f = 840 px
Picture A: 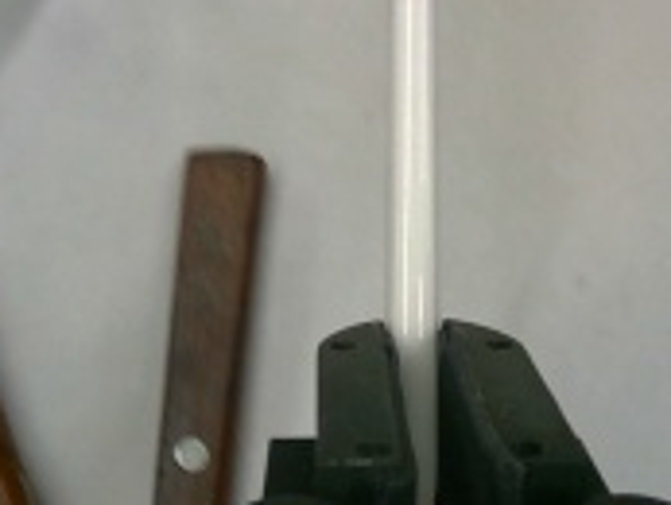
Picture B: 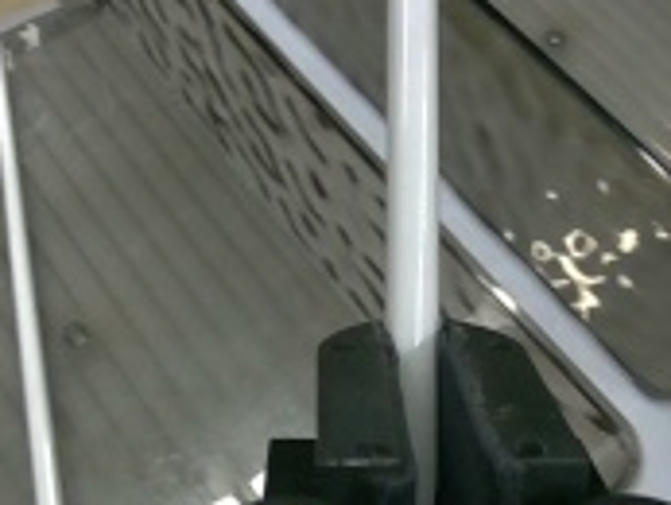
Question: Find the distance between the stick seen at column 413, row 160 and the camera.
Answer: About 91 millimetres from the camera.

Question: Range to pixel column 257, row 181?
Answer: Its depth is about 276 millimetres.

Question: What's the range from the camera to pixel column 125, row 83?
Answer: 303 millimetres from the camera.

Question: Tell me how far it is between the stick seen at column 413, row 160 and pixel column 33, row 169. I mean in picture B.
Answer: Around 223 millimetres, point to point.

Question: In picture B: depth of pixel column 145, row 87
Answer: Estimated at 303 millimetres.

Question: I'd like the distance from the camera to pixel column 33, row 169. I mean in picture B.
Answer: It's about 285 millimetres away.

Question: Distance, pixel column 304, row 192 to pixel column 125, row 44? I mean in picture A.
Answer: About 52 millimetres.

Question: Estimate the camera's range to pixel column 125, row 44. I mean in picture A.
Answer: 188 millimetres from the camera.

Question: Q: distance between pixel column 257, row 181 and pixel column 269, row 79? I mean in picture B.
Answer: Roughly 56 millimetres in a straight line.

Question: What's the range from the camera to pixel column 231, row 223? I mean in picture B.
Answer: 276 millimetres or so.

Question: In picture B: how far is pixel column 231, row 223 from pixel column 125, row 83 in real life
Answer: 69 millimetres or so.

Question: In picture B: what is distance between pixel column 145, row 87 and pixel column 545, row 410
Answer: Best guess: 248 millimetres.

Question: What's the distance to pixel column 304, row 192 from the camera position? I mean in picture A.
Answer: I'd say 179 millimetres.

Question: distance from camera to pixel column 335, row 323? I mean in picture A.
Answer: It's roughly 171 millimetres from the lens.

